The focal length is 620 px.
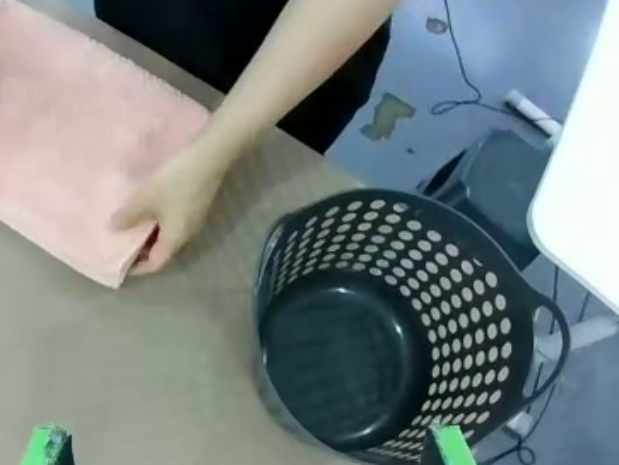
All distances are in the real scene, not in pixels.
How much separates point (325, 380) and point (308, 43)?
35.7 centimetres

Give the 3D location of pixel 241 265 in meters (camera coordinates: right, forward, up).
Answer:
(-0.077, 0.701, -0.038)

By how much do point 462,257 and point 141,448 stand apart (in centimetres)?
38.1

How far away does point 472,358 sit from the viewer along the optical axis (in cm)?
59.3

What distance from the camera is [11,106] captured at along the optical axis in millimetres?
679

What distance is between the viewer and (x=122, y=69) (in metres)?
0.721

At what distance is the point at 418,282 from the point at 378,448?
0.184 m

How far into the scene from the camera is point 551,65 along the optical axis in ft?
7.484

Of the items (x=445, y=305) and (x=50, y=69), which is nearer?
(x=445, y=305)

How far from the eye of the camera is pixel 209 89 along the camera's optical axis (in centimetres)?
78.4

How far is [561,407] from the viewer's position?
67.04 inches

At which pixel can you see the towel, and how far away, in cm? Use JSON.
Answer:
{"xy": [38, 130], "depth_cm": 67.6}

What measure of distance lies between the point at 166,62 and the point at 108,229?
27.2 cm

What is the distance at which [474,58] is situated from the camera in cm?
217.9

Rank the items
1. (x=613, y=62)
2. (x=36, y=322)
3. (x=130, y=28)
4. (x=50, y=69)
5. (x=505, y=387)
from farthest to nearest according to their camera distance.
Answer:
(x=613, y=62) → (x=130, y=28) → (x=50, y=69) → (x=36, y=322) → (x=505, y=387)

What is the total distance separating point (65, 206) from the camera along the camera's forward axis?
0.638 m

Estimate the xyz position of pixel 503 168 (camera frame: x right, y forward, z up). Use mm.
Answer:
(472, 1448, 158)

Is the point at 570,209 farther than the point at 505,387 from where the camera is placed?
Yes
